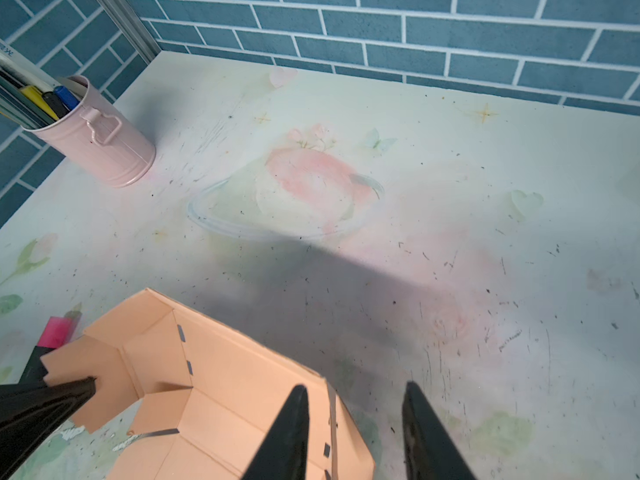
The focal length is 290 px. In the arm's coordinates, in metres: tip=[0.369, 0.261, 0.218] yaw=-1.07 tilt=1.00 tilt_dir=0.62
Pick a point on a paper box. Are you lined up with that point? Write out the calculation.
Paper box: at (153, 339)
Going straight down, the gripper lands at: (388, 407)
Gap right in the picture ~ -0.177 m
Gap up in the picture ~ 0.041 m
Picture right, in the arm's axes = (cos(yaw), sin(yaw)) = (cos(-1.07), sin(-1.07)) = (0.480, -0.877)
Picture up, in the arm's axes = (-sin(yaw), cos(yaw)) = (0.877, 0.480)
Move = gap right * picture right + gap up * picture up = -0.177 * (0.480, -0.877) + 0.041 * (0.877, 0.480) = (-0.049, 0.175) m
Goal = tip + move = (0.369, 0.261) + (-0.049, 0.175) = (0.320, 0.436) m
Length of the move = sqrt((-0.049)**2 + 0.175**2) = 0.182 m
Lined up (within 0.02 m)? 0.182 >= 0.02, so no
